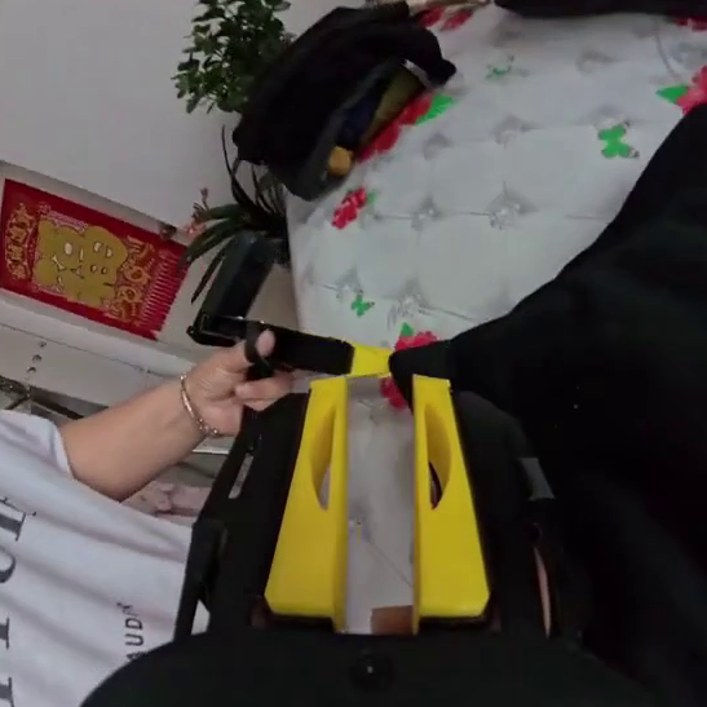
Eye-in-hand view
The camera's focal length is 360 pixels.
Operator: Estimate the distance from the camera to pixel [304, 105]. Report lengths in m.
Robot: Its depth is about 0.580 metres.
Operator: What's the distance from my viewpoint to pixel [366, 65]? Report lengths in m.
Robot: Pixel [366, 65] sits about 0.535 metres away.
Operator: Give the 3D distance separating pixel [366, 65] and pixel [308, 105]. Report lengths in m.
Robot: Straight line: 0.127 metres.
